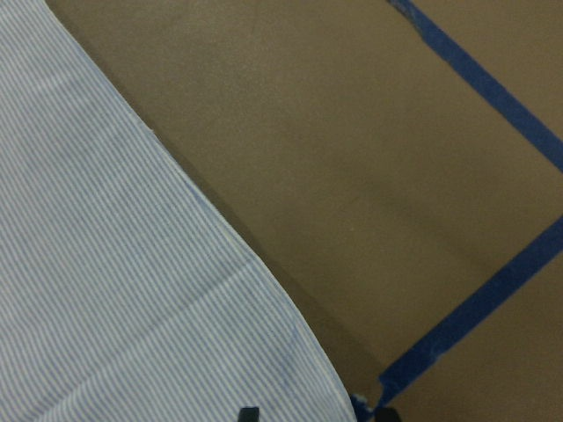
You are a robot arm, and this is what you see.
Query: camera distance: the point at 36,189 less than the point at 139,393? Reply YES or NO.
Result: NO.
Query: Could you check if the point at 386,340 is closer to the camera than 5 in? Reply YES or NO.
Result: NO.
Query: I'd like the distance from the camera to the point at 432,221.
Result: From the viewpoint of this photo, the point at 432,221 is 6.8 in away.
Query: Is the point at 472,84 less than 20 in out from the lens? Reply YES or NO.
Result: YES.
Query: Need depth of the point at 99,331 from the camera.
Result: In camera coordinates, the point at 99,331 has a depth of 6.9 in.
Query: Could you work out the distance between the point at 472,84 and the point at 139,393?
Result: Going straight from the point at 472,84 to the point at 139,393 covers 7.7 in.
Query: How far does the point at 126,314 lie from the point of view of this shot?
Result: Measured from the camera, the point at 126,314 is 6.9 in away.
